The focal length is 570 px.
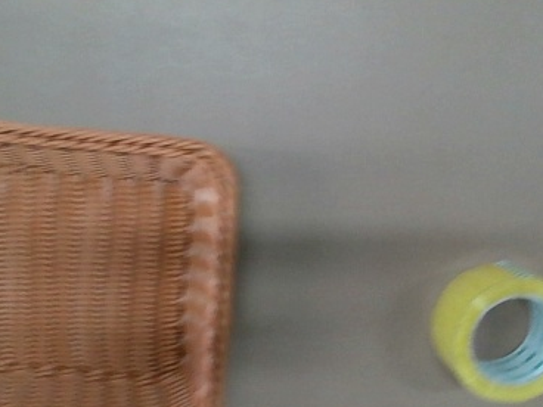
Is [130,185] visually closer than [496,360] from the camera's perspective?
Yes

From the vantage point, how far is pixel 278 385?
50.8 centimetres

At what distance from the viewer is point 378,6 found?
475 millimetres

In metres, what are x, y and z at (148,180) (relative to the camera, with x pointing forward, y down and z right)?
(0.468, -0.019, -0.102)

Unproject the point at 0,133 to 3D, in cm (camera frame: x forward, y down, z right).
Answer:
(39.8, -5.0, -19.2)

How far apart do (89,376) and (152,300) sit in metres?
0.089

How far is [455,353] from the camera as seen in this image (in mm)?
476

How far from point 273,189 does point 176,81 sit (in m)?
0.119

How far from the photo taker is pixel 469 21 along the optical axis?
484 mm

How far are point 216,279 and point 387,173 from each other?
17.6cm

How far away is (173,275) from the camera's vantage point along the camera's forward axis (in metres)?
0.482

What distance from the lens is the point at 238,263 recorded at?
490 millimetres

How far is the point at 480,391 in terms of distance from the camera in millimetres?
477

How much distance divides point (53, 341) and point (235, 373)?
162 mm

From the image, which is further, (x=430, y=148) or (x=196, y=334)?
(x=430, y=148)

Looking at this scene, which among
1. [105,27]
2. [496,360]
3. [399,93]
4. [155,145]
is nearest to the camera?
[155,145]

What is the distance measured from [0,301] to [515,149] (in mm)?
458

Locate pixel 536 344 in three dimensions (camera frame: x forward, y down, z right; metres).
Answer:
(0.508, 0.124, 0.232)

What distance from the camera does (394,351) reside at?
1.693 feet

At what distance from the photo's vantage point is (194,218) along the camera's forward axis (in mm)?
468

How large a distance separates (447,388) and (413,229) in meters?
0.155

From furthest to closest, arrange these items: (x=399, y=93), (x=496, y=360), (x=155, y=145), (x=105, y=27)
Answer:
1. (x=496, y=360)
2. (x=399, y=93)
3. (x=105, y=27)
4. (x=155, y=145)

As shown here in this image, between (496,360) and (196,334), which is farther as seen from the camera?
(496,360)
